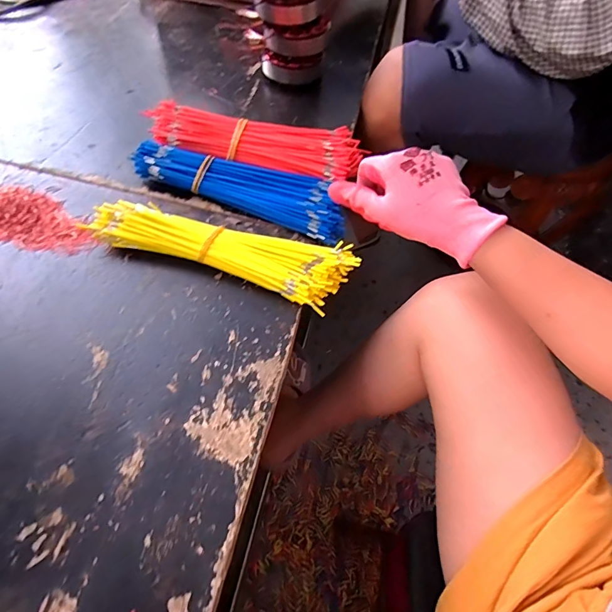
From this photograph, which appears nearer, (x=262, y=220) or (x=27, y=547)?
(x=27, y=547)

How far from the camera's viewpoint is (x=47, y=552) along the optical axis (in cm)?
28.3

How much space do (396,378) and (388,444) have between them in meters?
0.456

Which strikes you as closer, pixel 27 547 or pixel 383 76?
pixel 27 547

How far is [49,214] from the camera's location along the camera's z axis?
1.411 ft

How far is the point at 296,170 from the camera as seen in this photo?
0.461 metres

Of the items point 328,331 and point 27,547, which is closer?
point 27,547

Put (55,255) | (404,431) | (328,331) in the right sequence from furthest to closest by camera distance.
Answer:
(328,331) → (404,431) → (55,255)

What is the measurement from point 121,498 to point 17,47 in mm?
672

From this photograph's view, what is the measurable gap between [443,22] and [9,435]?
1.079 m

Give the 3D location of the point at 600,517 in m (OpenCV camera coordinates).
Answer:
(0.261, 0.187, 0.351)

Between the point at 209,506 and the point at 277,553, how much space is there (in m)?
0.568

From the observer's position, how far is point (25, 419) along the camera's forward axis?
0.331 meters

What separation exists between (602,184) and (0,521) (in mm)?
1116

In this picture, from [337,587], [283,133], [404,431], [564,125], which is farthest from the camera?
[404,431]

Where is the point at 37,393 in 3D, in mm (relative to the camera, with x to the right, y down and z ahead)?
(-231, 76, 342)

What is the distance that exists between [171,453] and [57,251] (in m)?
0.247

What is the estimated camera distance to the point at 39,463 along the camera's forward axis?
0.312 meters

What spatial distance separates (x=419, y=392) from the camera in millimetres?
464

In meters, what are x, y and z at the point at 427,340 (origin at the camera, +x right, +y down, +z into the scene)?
(0.135, 0.038, 0.439)

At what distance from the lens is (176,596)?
0.894ft

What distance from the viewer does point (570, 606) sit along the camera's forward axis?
0.316 meters

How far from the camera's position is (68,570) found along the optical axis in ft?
0.915
